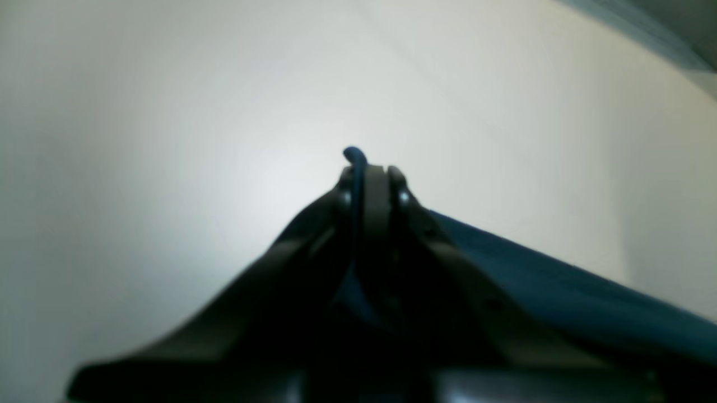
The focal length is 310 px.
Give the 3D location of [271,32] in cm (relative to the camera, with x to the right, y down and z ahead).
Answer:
(-7.7, -14.3, 25.1)

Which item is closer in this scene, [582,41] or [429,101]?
[429,101]

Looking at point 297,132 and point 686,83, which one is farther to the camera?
point 686,83

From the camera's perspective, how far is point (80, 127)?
0.589ft

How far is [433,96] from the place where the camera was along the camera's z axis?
26.3 centimetres

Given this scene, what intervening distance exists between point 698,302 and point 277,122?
36.0cm

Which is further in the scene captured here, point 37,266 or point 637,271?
point 637,271

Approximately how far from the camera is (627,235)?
0.252 m

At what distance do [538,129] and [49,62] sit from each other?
0.374m

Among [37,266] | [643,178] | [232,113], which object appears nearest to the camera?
[37,266]

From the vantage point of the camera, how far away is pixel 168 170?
18.1 centimetres

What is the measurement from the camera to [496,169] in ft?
0.802

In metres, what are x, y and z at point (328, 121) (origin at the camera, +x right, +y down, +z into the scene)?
(-0.027, -0.062, 0.225)

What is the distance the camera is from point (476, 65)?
11.71 inches

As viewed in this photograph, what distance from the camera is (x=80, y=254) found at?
15.2 centimetres

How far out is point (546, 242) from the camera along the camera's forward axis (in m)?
0.227

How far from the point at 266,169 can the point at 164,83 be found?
9.5 centimetres

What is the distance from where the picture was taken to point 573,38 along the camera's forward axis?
367mm

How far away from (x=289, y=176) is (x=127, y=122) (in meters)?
0.104

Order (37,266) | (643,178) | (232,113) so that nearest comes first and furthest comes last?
(37,266), (232,113), (643,178)

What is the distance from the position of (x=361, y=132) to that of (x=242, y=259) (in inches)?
4.77

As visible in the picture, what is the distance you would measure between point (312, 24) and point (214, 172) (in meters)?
0.167

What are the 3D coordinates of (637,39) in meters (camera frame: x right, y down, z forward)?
(0.373, -0.226, 0.408)
